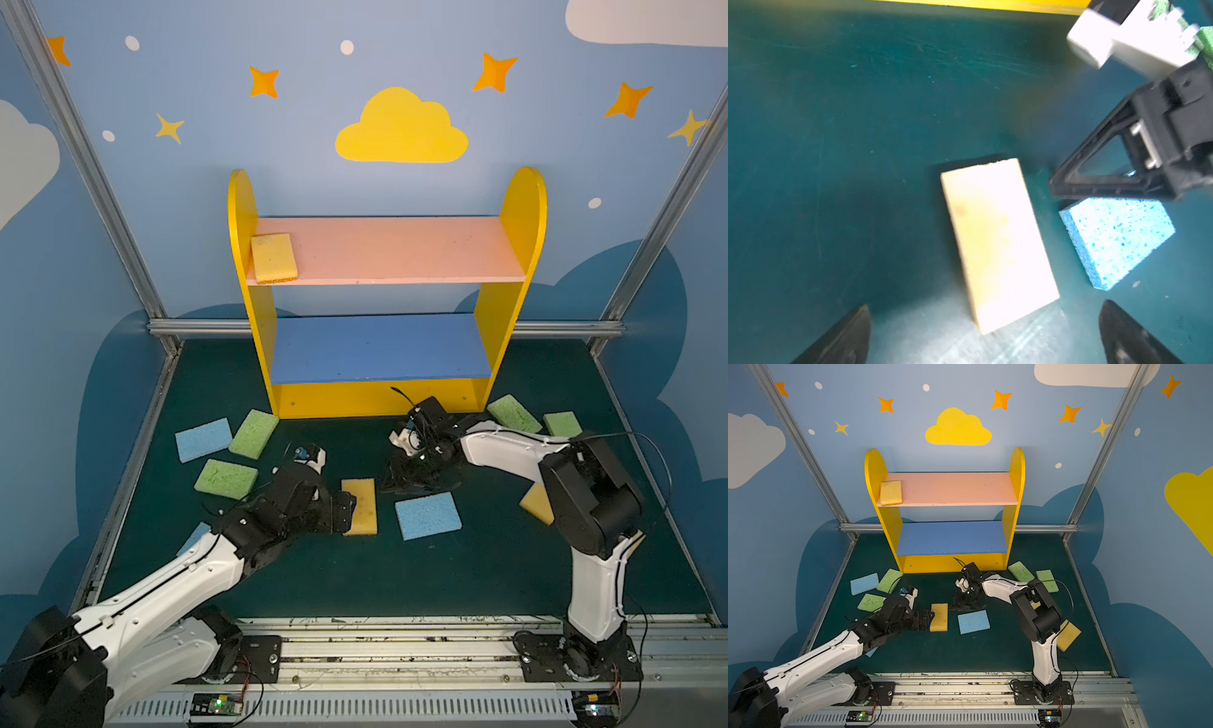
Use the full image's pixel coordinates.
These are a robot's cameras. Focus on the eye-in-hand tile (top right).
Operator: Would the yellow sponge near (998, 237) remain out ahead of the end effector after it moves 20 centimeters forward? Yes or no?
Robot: No
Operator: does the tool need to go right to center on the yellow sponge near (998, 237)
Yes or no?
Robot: Yes
